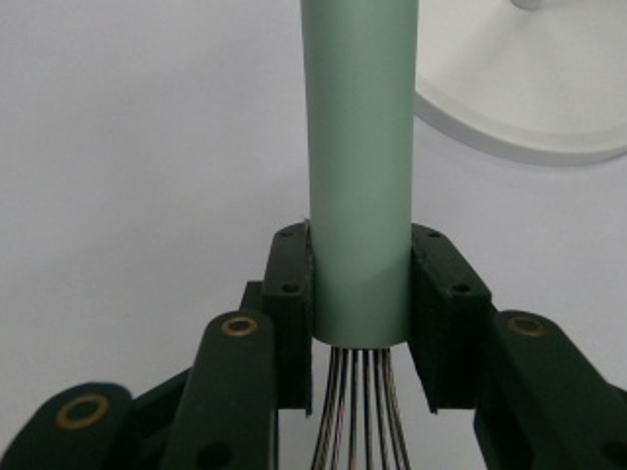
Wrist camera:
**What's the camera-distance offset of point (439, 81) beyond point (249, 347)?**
151 mm

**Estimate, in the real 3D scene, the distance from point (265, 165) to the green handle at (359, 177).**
121 mm

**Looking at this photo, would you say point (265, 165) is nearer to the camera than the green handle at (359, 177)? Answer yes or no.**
No

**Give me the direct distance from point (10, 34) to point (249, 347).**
226 mm

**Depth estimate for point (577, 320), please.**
191 mm

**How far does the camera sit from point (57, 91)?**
196 mm

